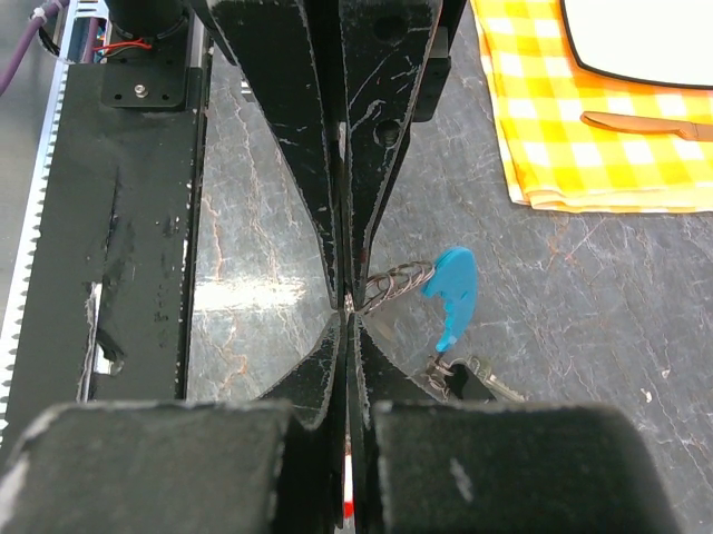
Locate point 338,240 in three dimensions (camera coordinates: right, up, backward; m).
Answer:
(-0.006, 0.010, -0.153)

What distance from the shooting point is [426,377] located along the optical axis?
1.068ft

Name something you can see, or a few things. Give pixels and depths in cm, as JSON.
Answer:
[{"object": "white square plate", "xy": [646, 33], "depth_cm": 43.7}, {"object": "orange-and-white checked cloth", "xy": [557, 145], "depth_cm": 39.4}]

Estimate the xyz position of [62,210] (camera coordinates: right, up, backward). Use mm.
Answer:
(-233, 46, -345)

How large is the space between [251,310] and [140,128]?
19.1 centimetres

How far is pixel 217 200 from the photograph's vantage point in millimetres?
361

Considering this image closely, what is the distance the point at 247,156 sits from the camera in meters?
0.376

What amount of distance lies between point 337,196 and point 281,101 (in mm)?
39

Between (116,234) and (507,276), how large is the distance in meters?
0.316

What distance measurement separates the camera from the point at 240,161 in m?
0.374

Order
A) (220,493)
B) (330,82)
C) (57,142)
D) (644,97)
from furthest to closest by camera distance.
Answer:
(644,97), (57,142), (330,82), (220,493)

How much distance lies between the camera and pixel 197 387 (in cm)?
31.4

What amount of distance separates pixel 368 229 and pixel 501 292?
0.237 meters

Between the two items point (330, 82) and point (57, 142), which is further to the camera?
point (57, 142)

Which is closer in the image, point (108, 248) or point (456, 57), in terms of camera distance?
point (108, 248)

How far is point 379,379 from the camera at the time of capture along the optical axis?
0.093 meters

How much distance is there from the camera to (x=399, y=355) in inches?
13.03

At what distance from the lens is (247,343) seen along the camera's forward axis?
0.326 m
